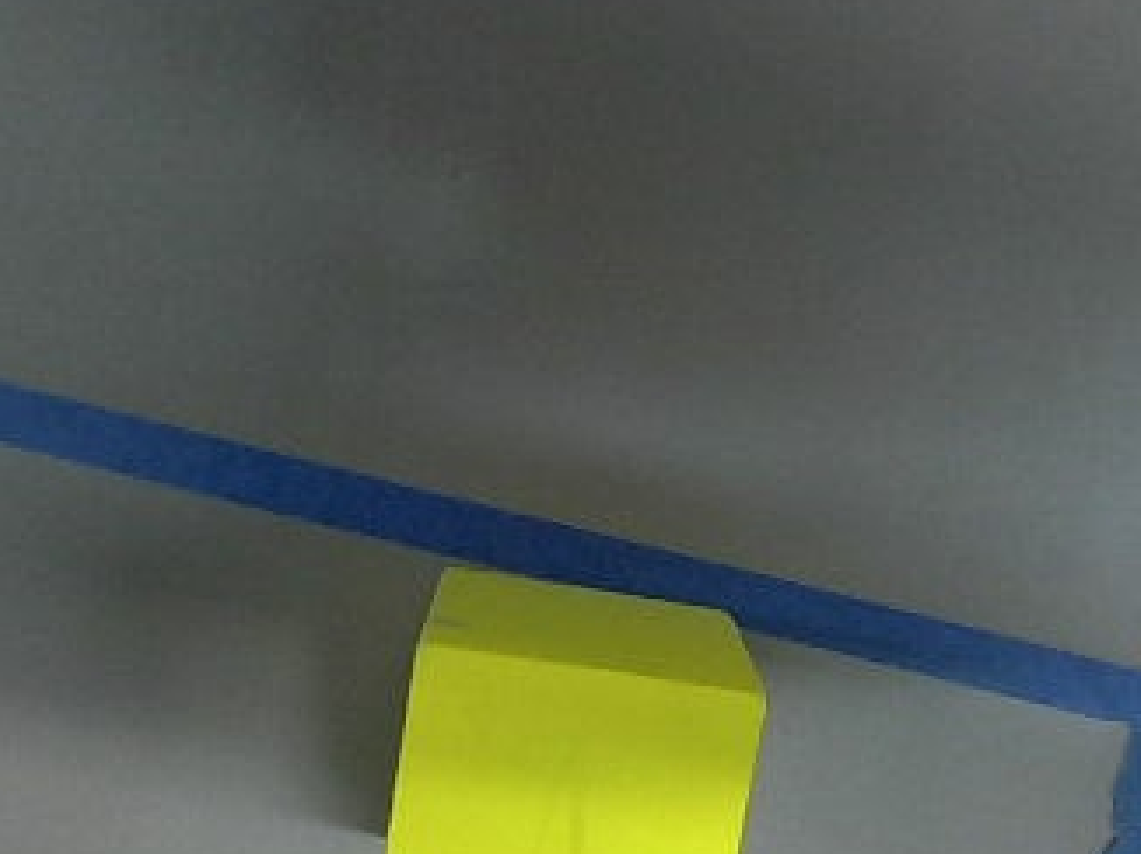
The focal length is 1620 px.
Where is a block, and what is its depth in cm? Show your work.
Location: (572, 796)
Edge pixels: (396, 769), (745, 828)
Span in pixels = √((745 - 396)² + (828 - 769)²) = 354 px
True span ≈ 4.6 cm
Distance from the camera = focal length × true span / span in pixels = 1620 × 4.6 / 354 = 21.1 cm
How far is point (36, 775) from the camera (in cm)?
26.3
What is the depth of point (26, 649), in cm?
26.1
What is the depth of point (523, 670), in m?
0.207
